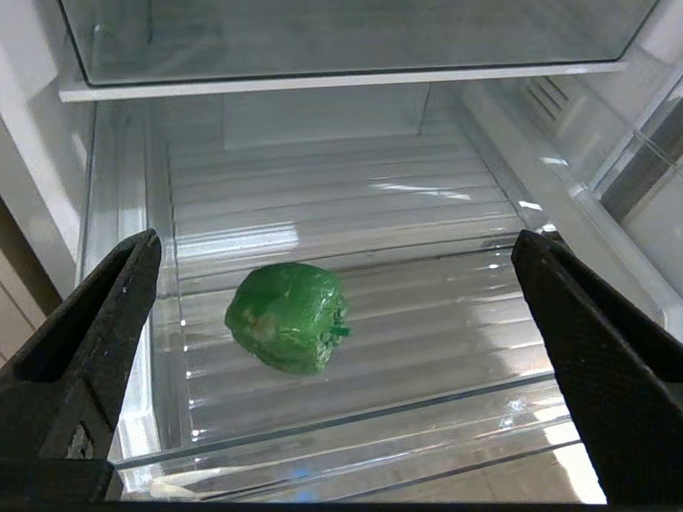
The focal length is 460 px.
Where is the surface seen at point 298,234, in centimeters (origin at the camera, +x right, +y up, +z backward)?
(-4.2, 2.1, -43.2)

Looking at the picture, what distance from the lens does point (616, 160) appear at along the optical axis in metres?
0.397

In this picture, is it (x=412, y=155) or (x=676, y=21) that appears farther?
(x=412, y=155)

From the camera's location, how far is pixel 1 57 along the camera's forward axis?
9.31 inches

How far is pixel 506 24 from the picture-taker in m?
0.346

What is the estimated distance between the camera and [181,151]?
0.448m

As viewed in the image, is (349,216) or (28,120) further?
(349,216)

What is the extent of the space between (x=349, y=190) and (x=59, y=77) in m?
0.266

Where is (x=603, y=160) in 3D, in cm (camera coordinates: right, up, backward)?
(21.8, 8.0, -40.6)

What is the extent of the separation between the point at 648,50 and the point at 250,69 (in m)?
0.287

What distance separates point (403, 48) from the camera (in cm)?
33.1

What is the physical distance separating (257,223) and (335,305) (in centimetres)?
16.1

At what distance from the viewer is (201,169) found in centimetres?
44.3

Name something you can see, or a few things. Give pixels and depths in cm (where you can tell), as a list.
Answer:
- fridge drawer [223,409]
- green pepper [289,317]: 29.0 cm

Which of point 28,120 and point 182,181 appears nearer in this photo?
point 28,120

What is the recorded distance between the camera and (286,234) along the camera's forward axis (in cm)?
43.1

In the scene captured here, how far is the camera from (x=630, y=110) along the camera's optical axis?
380 mm

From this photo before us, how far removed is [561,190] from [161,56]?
1.140 ft
